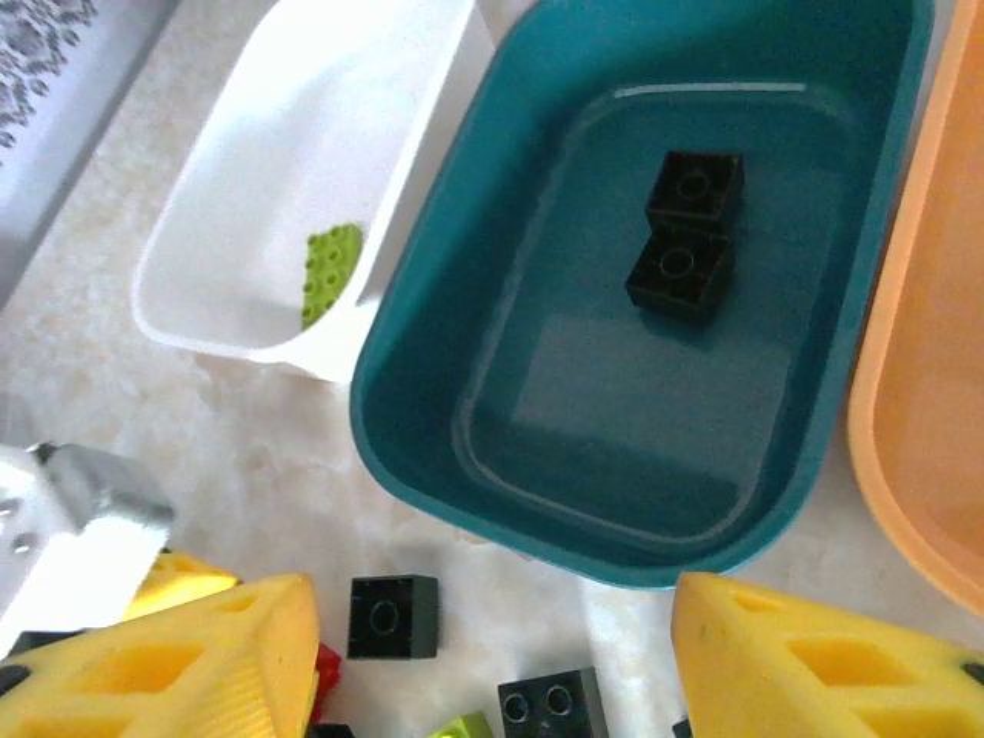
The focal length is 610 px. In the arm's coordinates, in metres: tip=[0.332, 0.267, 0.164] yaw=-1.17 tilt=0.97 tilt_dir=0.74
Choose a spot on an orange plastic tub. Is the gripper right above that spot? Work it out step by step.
Orange plastic tub: pixel (917, 395)
Where the gripper would land: (673, 634)
Gap right in the picture ≈ 0.093 m
Gap up in the picture ≈ 0.074 m
Picture right, in the arm's axes = (cos(yaw), sin(yaw)) = (cos(-1.17), sin(-1.17)) = (0.390, -0.921)
Picture up, in the arm's axes = (-sin(yaw), cos(yaw)) = (0.921, 0.390)
Move = gap right × picture right + gap up × picture up = 0.093 × (0.390, -0.921) + 0.074 × (0.921, 0.390) = (0.104, -0.057) m
New position = tip + move = (0.332, 0.267) + (0.104, -0.057) = (0.436, 0.210) m
Distance to move = √(0.104² + (-0.057)²) = 0.119 m
Lined up (within 0.02 m)? 0.119 ≥ 0.02, so no
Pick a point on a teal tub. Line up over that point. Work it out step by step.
Teal tub: pixel (623, 445)
Where the gripper would land: (673, 634)
Gap right in the picture ≈ -0.010 m
Gap up in the picture ≈ 0.071 m
Picture right, in the arm's axes = (cos(yaw), sin(yaw)) = (cos(-1.17), sin(-1.17)) = (0.390, -0.921)
Picture up, in the arm's axes = (-sin(yaw), cos(yaw)) = (0.921, 0.390)
Move = gap right × picture right + gap up × picture up = -0.010 × (0.390, -0.921) + 0.071 × (0.921, 0.390) = (0.061, 0.037) m
New position = tip + move = (0.332, 0.267) + (0.061, 0.037) = (0.393, 0.304) m
Distance to move = √(0.061² + 0.037²) = 0.071 m
Lined up before moving (within 0.02 m)? 0.071 ≥ 0.02, so no
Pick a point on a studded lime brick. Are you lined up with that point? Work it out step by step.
Studded lime brick: pixel (332, 249)
Where the gripper would land: (673, 634)
Gap right in the picture ≈ -0.159 m
Gap up in the picture ≈ 0.203 m
Picture right, in the arm's axes = (cos(yaw), sin(yaw)) = (cos(-1.17), sin(-1.17)) = (0.390, -0.921)
Picture up, in the arm's axes = (-sin(yaw), cos(yaw)) = (0.921, 0.390)
Move = gap right × picture right + gap up × picture up = -0.159 × (0.390, -0.921) + 0.203 × (0.921, 0.390) = (0.125, 0.226) m
New position = tip + move = (0.332, 0.267) + (0.125, 0.226) = (0.457, 0.493) m
Distance to move = √(0.125² + 0.226²) = 0.258 m
Lined up (within 0.02 m)? 0.258 ≥ 0.02, so no
